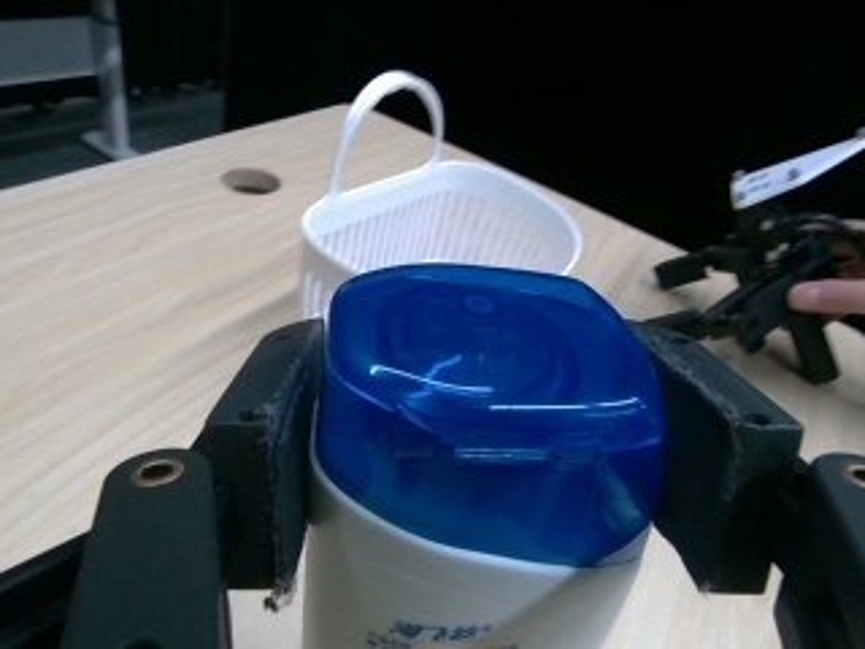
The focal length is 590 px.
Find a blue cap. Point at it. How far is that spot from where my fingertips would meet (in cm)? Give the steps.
Where the fingertips would meet: at (471, 363), depth ≈ 11.4 cm
Blue cap: at (490, 434), depth ≈ 7.3 cm
Forward = object depth - fingertip depth = 7.3 - 11.4 = -4.1 cm
Right of the fingertips ≈ -0.1 cm
Down from the fingertips ≈ 0.6 cm
Straight-line distance = √(forward² + right² + down²) = √((-4.1)² + (-0.1)² + 0.6²) = 4.1 cm
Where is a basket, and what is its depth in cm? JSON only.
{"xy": [455, 212], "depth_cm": 37.3}
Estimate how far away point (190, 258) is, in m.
0.399
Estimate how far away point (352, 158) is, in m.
0.576
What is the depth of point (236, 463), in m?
0.070
